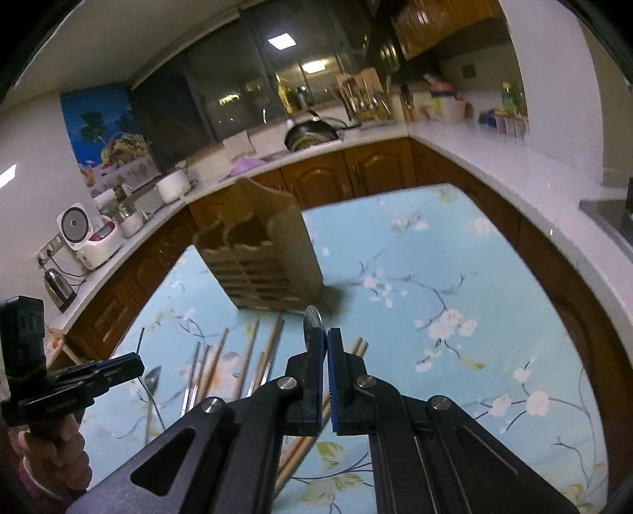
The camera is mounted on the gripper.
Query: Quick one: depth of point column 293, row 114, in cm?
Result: about 147.8 centimetres
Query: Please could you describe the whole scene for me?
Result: The photo shows a kitchen with wooden cabinets, a pale countertop and dark windows. A table with a light blue floral covering stands in the middle, with a wooden holder and scattered long, thin utensils on it. Black gripper jaws reach in from the bottom, and a hand is visible at the lower left.
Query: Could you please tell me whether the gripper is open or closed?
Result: It is almost closed.
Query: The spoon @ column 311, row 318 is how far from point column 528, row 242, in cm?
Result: about 40.7 centimetres
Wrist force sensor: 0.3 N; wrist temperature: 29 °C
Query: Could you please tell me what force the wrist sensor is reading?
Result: 0.3 N
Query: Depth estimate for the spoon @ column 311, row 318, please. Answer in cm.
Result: about 13.8 centimetres
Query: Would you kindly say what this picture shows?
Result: It shows a robot gripper or hand-held gripper over a kitchen table covered with a light blue floral cloth, with a wooden holder and several utensils on it.
